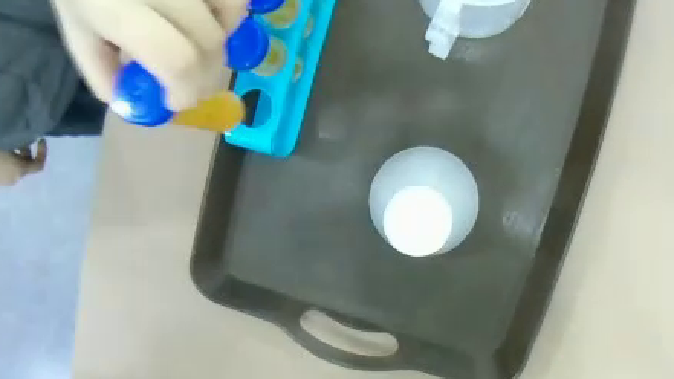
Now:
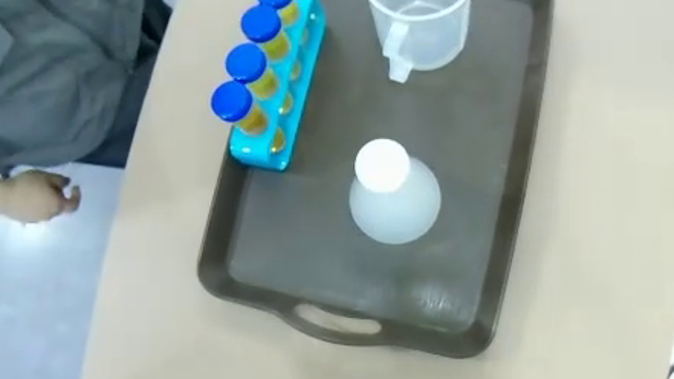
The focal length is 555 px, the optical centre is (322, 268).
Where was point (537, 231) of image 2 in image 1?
[584, 249]
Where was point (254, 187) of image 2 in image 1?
[253, 173]
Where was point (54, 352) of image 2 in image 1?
[50, 246]
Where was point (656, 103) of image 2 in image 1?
out of view
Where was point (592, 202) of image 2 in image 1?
[651, 221]
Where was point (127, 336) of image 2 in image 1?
[117, 327]
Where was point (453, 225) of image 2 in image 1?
[489, 236]
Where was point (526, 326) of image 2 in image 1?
[557, 352]
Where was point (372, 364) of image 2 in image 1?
[385, 378]
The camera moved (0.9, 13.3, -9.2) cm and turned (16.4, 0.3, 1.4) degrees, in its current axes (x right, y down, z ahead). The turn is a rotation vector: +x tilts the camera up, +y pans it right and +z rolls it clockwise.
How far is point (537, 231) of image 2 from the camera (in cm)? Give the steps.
In image 1: (584, 249)
Lens distortion: too large to triangulate
Depth ≈ 49.7 cm
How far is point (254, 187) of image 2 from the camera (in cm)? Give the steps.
In image 1: (253, 173)
Lens distortion: small
Without the rotation = (253, 173) rotated by (-16.4, -0.3, -1.4) degrees = (250, 335)
Parallax in y = 335 - 187 = 148 px
Pixels from centre = 335 - 268 = 67 px
Depth = (focal length × move down - pixels from centre × move ahead) / parallax = (555 × 13.3 - 67 × (-9.2)) / 148 = (7381.5 - (-616.4)) / 148 = 7997.9 / 148 = 54.0 cm
